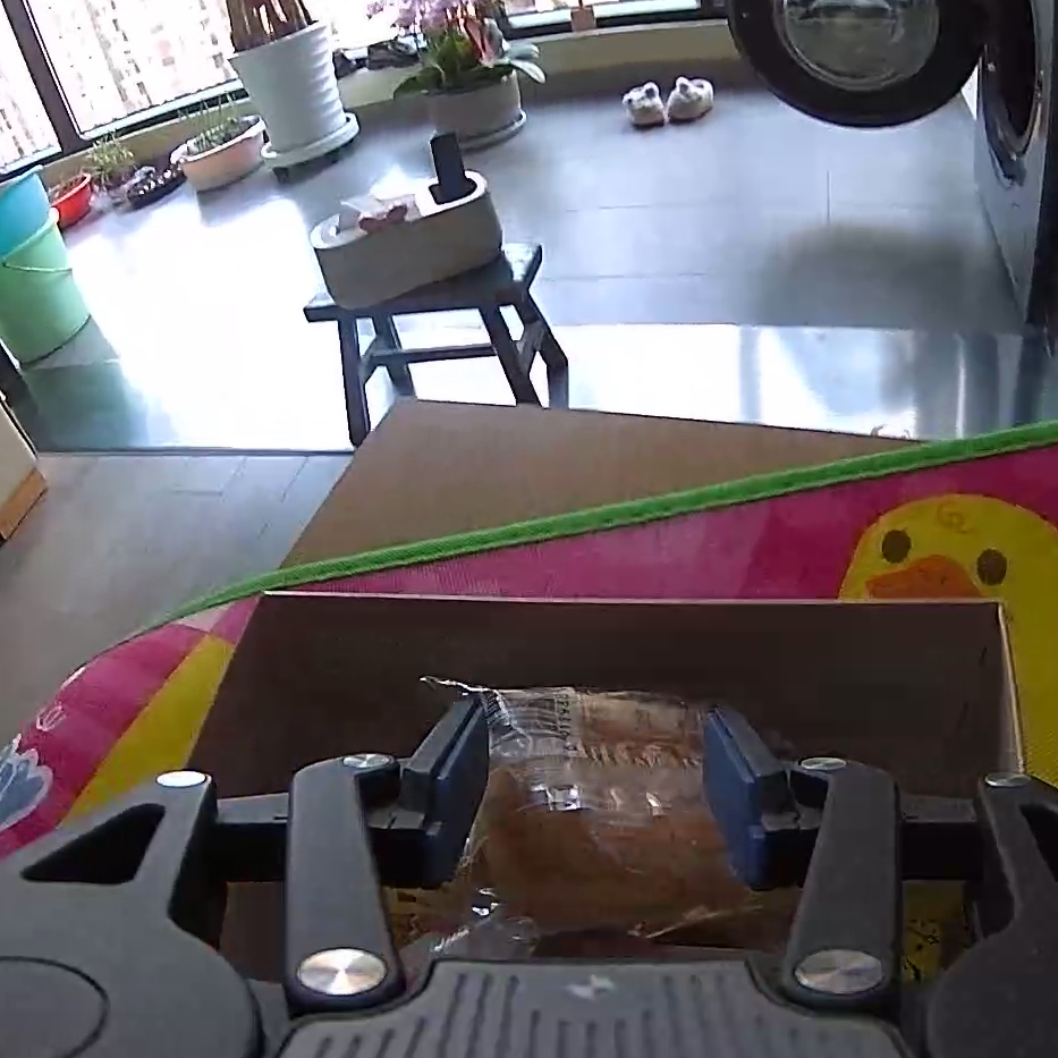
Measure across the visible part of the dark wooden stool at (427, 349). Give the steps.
Real size ≈ 30.8 cm
Edges: (341, 369), (546, 322)
Apparent size = √((546 - 341)² + (369 - 322)²) = 210 px
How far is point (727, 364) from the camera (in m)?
1.291
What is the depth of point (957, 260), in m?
1.404
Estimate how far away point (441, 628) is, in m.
0.216
